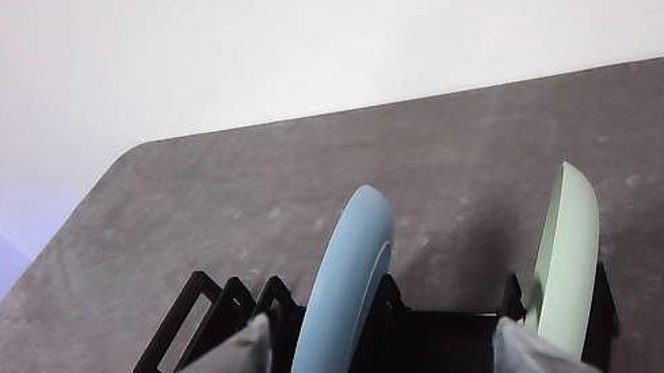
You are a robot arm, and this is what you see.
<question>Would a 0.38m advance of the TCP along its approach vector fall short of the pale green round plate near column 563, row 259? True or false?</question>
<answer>false</answer>
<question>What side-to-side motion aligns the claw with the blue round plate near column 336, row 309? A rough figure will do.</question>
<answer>0.03m left</answer>
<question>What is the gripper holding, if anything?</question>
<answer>Nothing that can be seen</answer>
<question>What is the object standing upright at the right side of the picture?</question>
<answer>It is a pale green plate standing on its edge in a black rack.</answer>
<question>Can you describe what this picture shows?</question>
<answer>A blue plate and a pale green plate stand on edge in a black rack on a grey-brown surface, with a white background behind and blurry gripper tips at the bottom.</answer>
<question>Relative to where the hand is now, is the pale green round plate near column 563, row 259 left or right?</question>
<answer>right</answer>
